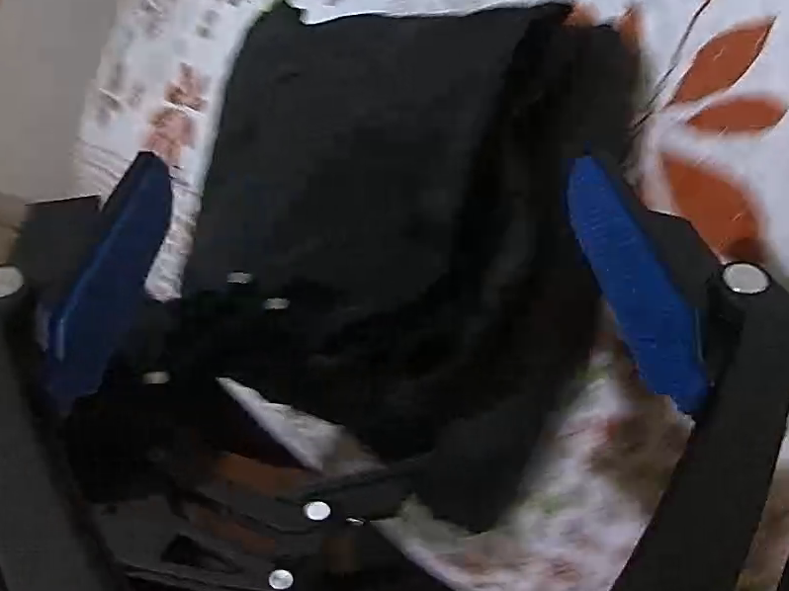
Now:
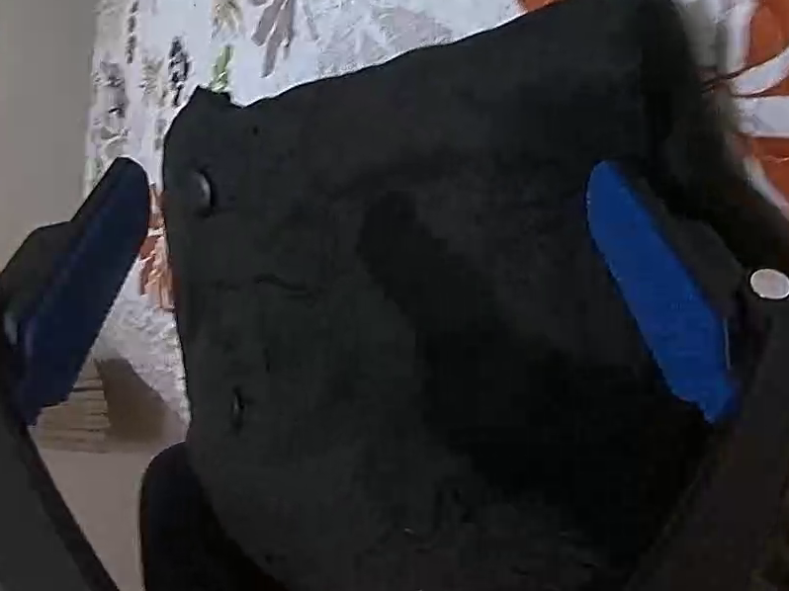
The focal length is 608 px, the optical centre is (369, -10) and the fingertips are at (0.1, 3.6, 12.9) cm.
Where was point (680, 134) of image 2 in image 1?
[584, 135]
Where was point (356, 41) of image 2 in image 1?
[421, 2]
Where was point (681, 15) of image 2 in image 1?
[642, 60]
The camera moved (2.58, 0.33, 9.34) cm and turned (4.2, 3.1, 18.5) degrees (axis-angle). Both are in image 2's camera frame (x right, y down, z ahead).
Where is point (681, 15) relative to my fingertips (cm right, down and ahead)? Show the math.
In image 1: (642, 60)
Lens distortion: too large to triangulate
Estimated depth ≈ 15.1 cm
Right of the camera ≈ 8.6 cm
Down from the camera ≈ 0.7 cm
Offset = (right, down, depth) − fingertips = (8.6, 0.7, 15.1) − (0.1, 3.6, 12.9) = (8.5, -2.9, 2.2) cm
Would the fingertips close on that exact spot? no
